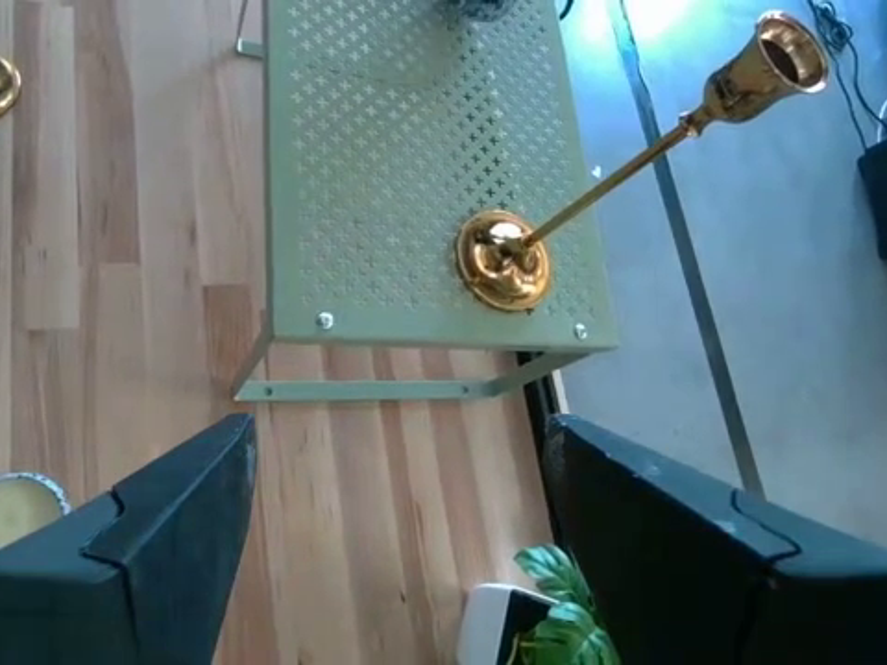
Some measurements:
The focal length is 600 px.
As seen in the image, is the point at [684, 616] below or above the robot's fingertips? below
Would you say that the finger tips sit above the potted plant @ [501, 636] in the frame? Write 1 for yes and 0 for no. 1
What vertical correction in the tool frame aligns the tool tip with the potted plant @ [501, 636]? 10.7 inches down
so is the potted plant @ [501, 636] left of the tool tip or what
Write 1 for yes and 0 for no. 0
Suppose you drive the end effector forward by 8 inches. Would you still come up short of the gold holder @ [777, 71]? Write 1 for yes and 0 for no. 0
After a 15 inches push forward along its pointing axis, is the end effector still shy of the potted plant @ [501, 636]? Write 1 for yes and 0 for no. 0
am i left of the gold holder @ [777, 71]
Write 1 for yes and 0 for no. 1
